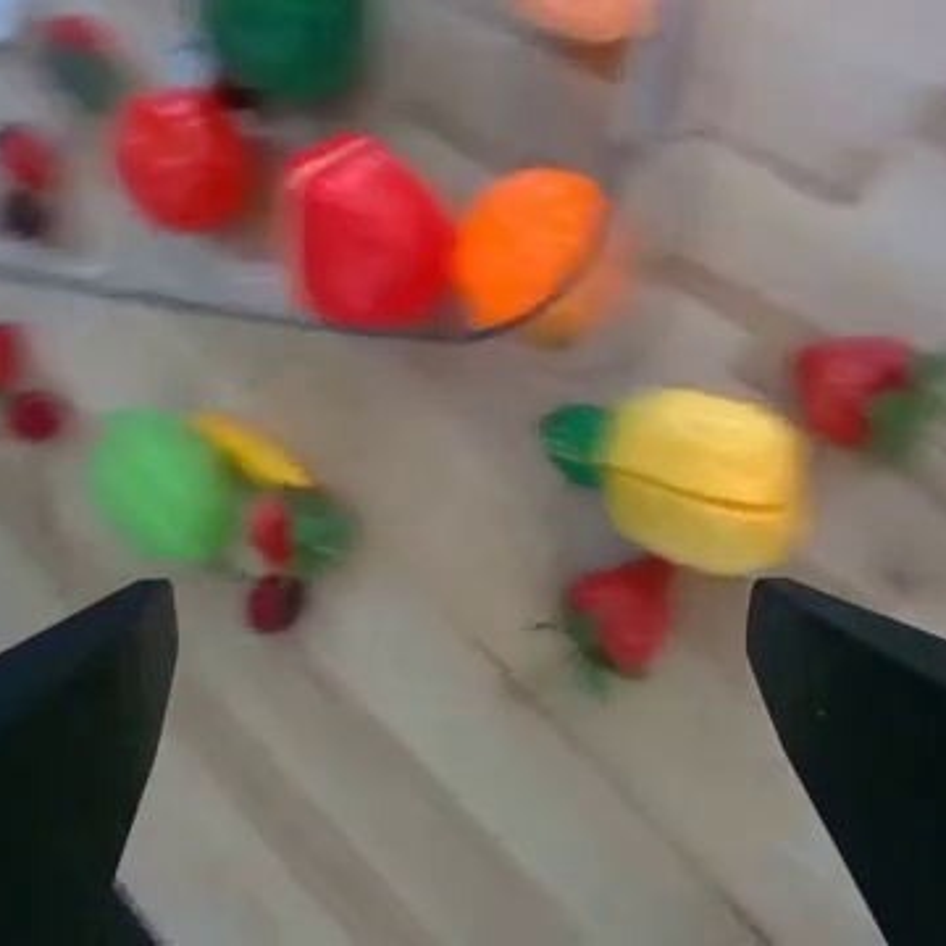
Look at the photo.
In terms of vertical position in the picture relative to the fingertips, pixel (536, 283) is further up.
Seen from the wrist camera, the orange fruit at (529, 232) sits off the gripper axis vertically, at 33 mm up.
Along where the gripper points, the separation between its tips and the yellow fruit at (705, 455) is 111 mm.
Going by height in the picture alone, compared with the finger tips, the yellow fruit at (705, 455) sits higher.
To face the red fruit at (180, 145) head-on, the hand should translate 94 mm to the left and 57 mm up.
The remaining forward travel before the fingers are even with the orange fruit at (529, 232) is 163 mm.
